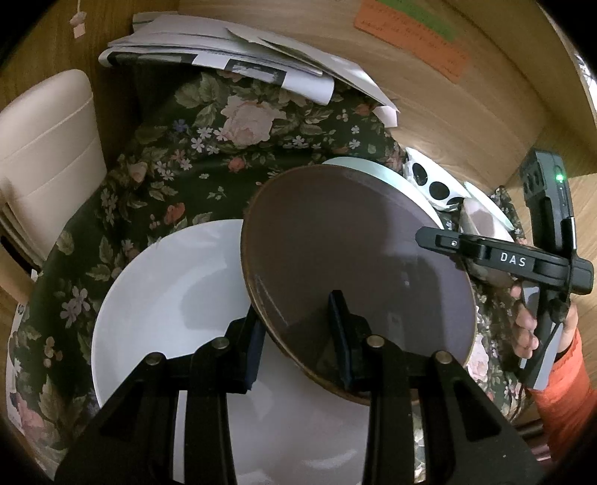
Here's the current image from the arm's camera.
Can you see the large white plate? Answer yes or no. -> Yes
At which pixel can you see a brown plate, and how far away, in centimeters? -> (355,261), 15.9 cm
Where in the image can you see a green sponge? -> I'd need a view that shows the green sponge, and this one doesn't.
